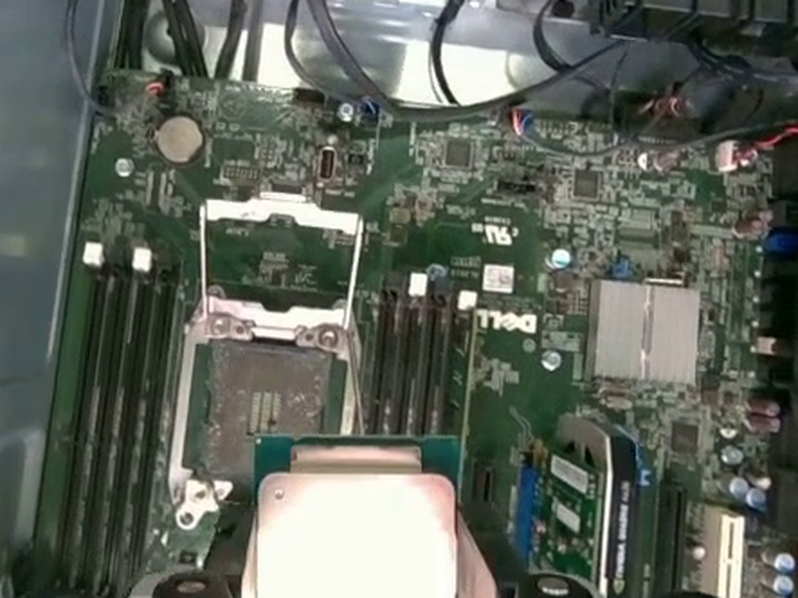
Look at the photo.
If the hand sits mid-frame, which side of it, left or right, has more room to spare because of the finned silver heatsink?
a. left
b. right
Answer: a. left
If one sentence says the finned silver heatsink is not left of centre and another says the finned silver heatsink is not right of centre, which sentence is wrong, the first or the second?
a. the second
b. the first
Answer: a. the second
